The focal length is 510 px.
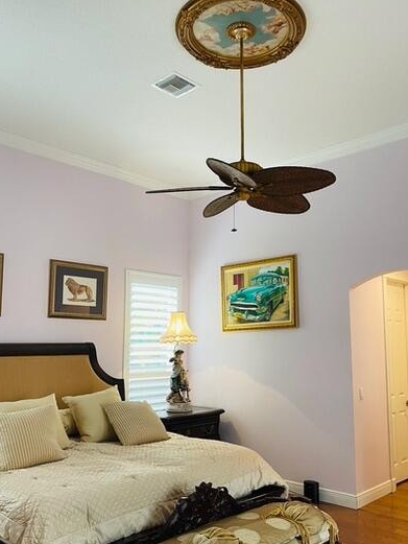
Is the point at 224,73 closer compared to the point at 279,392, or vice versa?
the point at 224,73

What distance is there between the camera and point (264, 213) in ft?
18.6

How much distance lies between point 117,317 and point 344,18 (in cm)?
367

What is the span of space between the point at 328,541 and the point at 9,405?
259 cm

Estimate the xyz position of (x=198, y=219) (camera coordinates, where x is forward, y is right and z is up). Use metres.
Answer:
(6.38, -0.06, 0.65)

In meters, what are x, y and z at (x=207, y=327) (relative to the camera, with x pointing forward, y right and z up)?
(6.12, 0.04, -0.67)

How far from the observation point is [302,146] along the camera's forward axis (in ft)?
16.5

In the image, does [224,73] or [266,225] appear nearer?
[224,73]

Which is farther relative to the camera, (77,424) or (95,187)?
(95,187)

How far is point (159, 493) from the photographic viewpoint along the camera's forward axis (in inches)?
120

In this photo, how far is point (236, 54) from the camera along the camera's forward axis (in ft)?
11.1

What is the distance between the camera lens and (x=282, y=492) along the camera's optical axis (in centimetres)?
377

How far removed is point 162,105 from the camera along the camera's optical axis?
4163 mm

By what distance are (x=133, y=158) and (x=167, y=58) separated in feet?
6.31

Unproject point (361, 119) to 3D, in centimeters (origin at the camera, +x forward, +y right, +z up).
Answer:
(439, 136, 132)

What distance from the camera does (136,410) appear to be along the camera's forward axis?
4294mm

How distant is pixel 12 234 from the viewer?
15.6 ft

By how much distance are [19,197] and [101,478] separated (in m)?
2.87

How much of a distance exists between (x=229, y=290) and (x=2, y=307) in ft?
8.06

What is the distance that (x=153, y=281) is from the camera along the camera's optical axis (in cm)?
597

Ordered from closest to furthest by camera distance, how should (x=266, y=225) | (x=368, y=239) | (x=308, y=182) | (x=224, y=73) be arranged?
(x=308, y=182), (x=224, y=73), (x=368, y=239), (x=266, y=225)

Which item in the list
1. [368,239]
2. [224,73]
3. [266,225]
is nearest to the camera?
[224,73]

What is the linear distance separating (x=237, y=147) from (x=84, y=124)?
4.82ft
